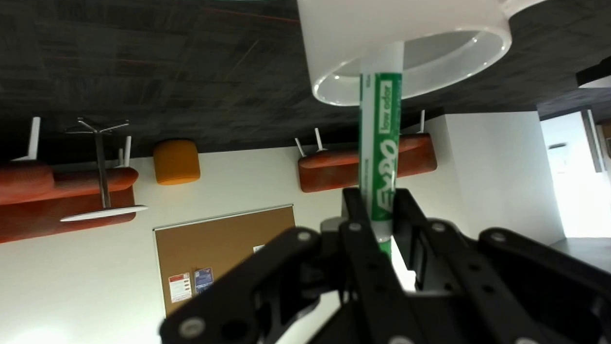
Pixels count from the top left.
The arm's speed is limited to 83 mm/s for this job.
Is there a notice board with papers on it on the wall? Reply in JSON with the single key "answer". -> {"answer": "yes"}
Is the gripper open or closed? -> The gripper is closed around the object it is holding.
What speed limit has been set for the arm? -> 83 mm/s
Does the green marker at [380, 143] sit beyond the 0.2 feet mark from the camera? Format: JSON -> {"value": true}
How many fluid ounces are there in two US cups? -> 16 fluid ounces
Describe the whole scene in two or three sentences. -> A black gripper holds a green and white Expo marker, with its far end at the mouth of a white cup. The room behind appears upside down, with a dark floor at the top, reddish-brown seats, a small orange stool and a brown notice board on a white wall.
